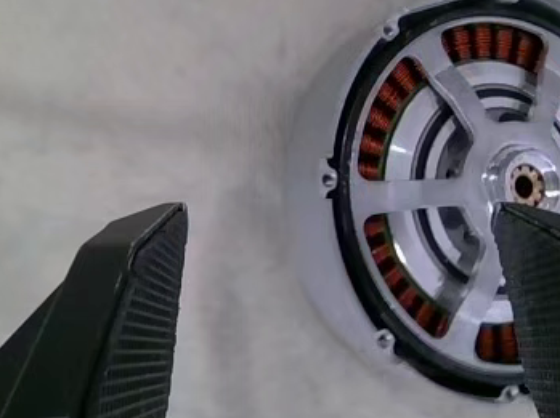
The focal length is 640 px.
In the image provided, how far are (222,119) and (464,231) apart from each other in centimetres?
5.8

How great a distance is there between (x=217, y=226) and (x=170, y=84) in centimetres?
3.1

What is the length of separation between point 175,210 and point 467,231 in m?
0.06

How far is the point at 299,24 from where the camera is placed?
141 millimetres

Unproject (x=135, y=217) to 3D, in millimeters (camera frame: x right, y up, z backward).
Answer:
(-24, -1, -106)

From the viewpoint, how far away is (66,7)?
124 mm

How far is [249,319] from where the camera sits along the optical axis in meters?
0.14

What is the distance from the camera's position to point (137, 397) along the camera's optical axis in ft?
0.25

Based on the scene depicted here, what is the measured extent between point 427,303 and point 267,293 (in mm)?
34

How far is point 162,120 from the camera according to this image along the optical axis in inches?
5.14

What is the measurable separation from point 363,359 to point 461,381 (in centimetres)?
2.2

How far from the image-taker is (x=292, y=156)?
0.14 metres

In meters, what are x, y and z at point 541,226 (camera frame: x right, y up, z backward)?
(0.037, -0.002, -0.089)

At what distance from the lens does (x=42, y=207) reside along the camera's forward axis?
123mm

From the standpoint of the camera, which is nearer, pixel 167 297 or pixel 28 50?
pixel 167 297

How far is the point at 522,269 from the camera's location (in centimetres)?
9.4

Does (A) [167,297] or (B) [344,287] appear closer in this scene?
(A) [167,297]

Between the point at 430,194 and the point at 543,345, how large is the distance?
0.168ft

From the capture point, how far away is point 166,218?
0.349ft

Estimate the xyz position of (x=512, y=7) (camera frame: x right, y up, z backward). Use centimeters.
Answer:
(5.4, 4.7, -14.3)
